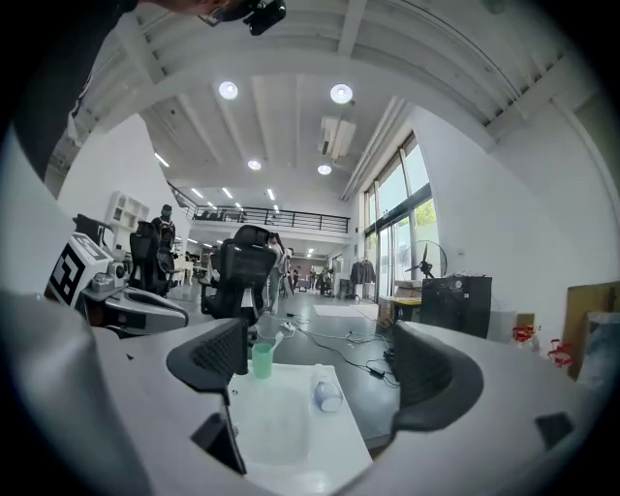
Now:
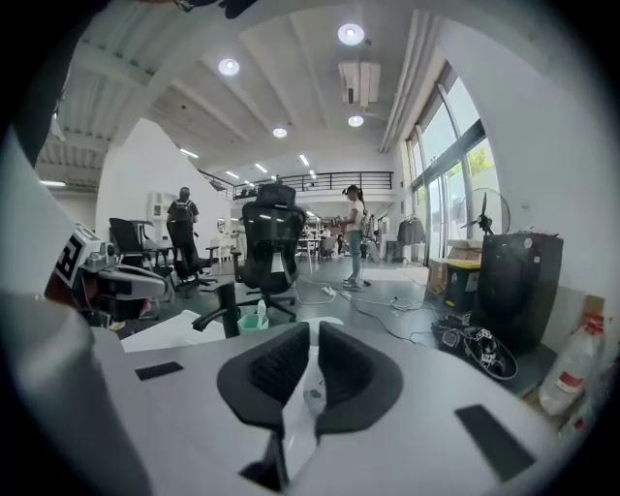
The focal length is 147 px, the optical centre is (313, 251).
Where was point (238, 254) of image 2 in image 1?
[207, 285]
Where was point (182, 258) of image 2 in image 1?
[141, 277]
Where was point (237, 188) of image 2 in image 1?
[200, 208]
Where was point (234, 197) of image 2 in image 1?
[195, 217]
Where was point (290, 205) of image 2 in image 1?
[265, 247]
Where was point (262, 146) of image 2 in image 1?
[233, 173]
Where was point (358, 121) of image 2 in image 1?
[327, 170]
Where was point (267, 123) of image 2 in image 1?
[244, 152]
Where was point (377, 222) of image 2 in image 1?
[332, 261]
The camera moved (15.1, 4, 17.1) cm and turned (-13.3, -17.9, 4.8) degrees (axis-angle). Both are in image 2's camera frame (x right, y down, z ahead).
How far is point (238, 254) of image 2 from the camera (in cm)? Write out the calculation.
In image 1: (207, 285)
Lens distortion: too large to triangulate
Estimated depth: about 127.7 cm
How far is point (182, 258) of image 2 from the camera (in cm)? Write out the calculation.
In image 1: (141, 277)
Lens distortion: too large to triangulate
Estimated depth: about 156.5 cm
